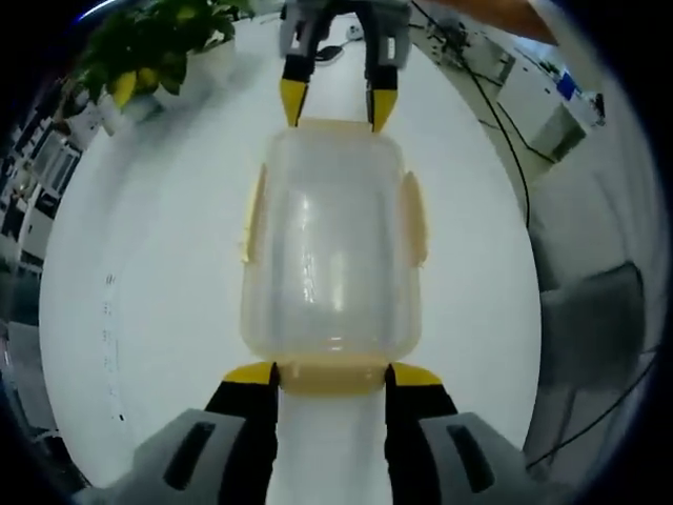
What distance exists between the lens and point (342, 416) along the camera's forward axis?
0.168 m

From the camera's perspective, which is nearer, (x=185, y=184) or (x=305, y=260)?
(x=305, y=260)

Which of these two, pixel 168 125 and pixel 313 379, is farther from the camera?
pixel 168 125

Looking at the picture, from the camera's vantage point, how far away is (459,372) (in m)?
0.178

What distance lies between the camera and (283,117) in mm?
270

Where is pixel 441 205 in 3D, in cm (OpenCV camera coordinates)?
(12.3, -6.3, 22.9)

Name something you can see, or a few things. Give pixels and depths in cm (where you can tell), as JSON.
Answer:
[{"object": "grey chair", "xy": [588, 316]}, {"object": "clear plastic food container", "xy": [330, 269]}, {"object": "leafy plant", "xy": [148, 46]}, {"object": "near-end yellow latch", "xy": [330, 374], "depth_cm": 10.2}, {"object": "white round table", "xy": [137, 275]}]

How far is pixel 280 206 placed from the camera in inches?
6.66

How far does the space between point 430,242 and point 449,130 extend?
0.208 m

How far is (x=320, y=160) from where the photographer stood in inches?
6.99

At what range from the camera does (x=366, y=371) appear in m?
0.103

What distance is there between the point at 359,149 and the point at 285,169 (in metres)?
0.068

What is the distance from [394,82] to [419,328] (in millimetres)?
216

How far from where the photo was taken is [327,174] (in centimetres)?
17.5

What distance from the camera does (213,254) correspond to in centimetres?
21.2

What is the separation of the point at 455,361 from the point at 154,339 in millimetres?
332

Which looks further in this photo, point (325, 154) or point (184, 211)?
point (184, 211)

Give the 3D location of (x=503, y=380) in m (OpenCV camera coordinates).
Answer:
(0.196, 0.138, 0.171)
